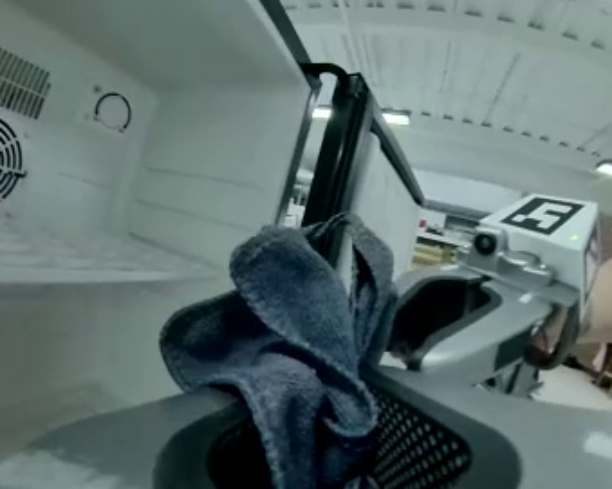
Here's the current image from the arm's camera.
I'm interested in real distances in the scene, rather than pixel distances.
From the point at <511, 92>, how far is the point at <300, 159>? Reply in plain English.
Best guess: 288 centimeters.

Give me the difference in range between the point at <434, 255> and the point at <197, 260>, the first being farther. Reply in plain English.
Estimated 237 centimeters.

Along the viewing direction, how far away is the point at <517, 114>? Reply in plain English.
I'd say 220 centimeters.

From the camera's point of view, is the point at <511, 92> or the point at <300, 159> farther away? Reply in plain English.
I'd go with the point at <511, 92>.

